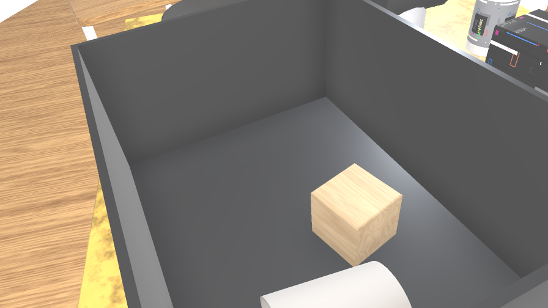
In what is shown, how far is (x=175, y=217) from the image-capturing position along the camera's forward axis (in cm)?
46.1

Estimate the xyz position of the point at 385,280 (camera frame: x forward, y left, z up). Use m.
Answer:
(0.304, -0.081, -0.092)

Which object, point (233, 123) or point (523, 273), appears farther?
point (233, 123)

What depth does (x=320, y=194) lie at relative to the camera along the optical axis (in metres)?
0.39

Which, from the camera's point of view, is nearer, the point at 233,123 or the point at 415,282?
the point at 415,282

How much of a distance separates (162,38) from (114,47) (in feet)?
0.17

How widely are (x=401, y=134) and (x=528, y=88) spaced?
17.0 centimetres

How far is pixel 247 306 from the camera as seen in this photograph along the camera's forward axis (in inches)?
14.77

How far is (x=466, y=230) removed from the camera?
1.363 ft

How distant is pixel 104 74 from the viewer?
0.45m

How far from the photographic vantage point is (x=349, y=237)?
0.37 m

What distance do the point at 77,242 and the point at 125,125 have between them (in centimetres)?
96.6

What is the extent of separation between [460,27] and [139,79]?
22.28 inches

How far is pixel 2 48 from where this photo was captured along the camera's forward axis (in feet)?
7.95

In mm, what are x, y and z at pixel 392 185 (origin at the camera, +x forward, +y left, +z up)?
(468, -133, -35)

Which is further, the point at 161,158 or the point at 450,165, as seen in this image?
the point at 161,158

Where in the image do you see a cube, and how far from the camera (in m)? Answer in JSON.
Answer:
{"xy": [355, 213], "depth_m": 0.368}

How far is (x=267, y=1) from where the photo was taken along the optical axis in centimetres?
48.3
